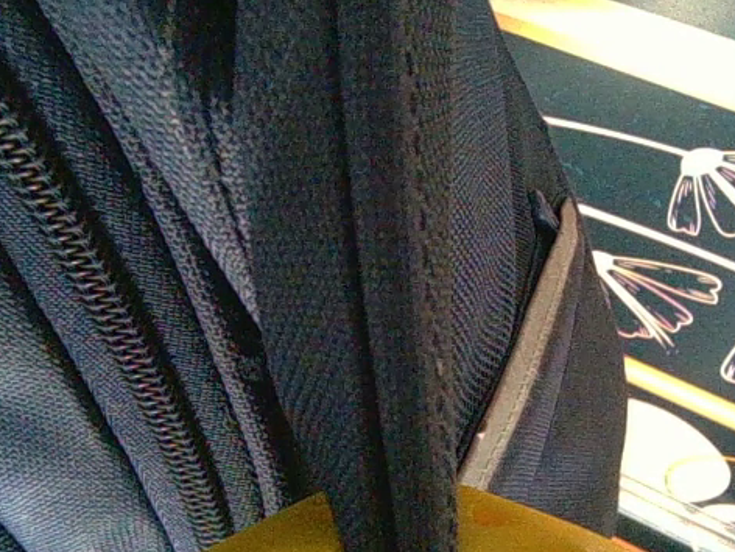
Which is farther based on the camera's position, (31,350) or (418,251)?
(31,350)

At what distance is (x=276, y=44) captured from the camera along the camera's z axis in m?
0.073

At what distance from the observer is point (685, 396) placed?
639 mm

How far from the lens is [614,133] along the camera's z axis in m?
0.447

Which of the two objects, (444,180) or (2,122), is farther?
(2,122)

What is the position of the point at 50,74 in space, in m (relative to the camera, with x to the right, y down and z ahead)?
(-0.050, -0.032, 0.098)

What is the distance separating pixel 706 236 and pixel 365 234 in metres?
0.487

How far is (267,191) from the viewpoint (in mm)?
77

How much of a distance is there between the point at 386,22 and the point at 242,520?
3.85 inches

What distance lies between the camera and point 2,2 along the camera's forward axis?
0.307 ft

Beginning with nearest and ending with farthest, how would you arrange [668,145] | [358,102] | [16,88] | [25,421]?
[358,102], [16,88], [25,421], [668,145]

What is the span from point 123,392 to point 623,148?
428 millimetres

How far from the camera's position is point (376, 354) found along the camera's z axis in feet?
0.230

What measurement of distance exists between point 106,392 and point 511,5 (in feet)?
1.269

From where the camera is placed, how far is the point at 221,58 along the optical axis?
3.55 inches

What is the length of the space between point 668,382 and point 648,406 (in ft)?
0.197

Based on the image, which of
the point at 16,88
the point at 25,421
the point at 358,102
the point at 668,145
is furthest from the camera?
the point at 668,145

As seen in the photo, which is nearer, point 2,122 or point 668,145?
point 2,122

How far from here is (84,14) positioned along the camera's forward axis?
0.291 feet

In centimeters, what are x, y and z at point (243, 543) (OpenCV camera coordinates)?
(-1.5, 3.2, 7.2)

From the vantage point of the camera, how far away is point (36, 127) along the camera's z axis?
100 mm

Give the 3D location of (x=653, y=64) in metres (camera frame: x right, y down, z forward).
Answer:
(0.186, -0.137, 0.396)
